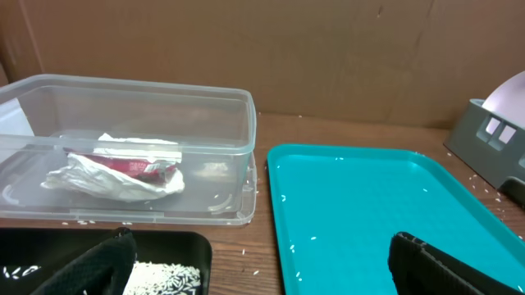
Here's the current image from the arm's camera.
> Determine whether the black tray at (31,246) is positioned to the right of the gripper in the frame. Answer yes or no.
no
> How far does the arm still need to advance before the fingertips are even with the black tray at (31,246)? [centimetres]
10.3 cm
> From the camera's perspective on the wrist, up or down to point at the black tray at (31,246)?
down
